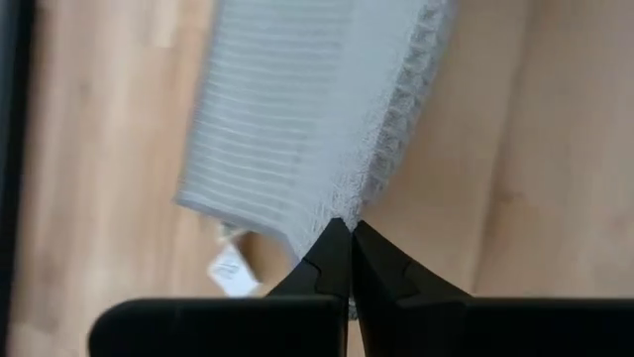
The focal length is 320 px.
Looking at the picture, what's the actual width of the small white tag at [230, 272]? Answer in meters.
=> ~0.036 meters
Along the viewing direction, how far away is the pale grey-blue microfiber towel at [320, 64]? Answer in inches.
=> ~8.0 inches
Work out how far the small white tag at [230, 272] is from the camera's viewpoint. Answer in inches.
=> ~8.9 inches
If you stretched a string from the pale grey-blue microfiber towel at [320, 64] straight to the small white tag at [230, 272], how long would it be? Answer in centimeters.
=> ~15.4 centimeters
